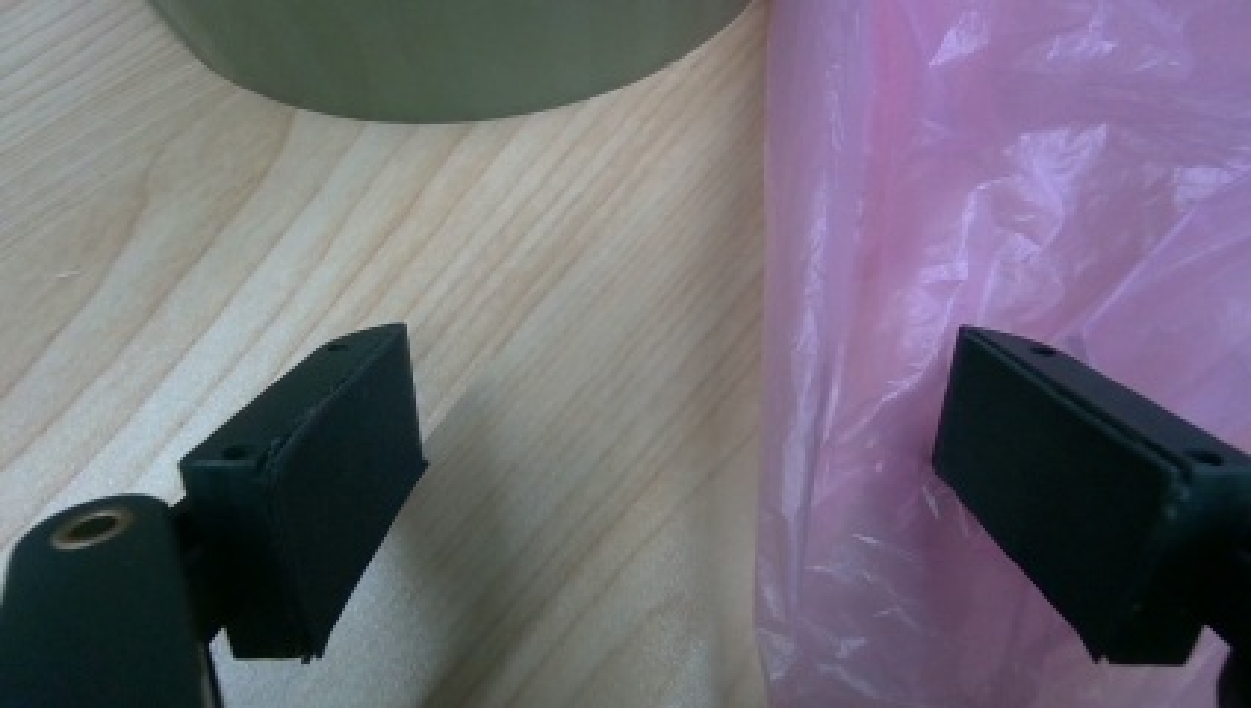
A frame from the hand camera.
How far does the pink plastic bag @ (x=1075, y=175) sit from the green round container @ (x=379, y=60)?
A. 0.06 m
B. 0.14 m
B
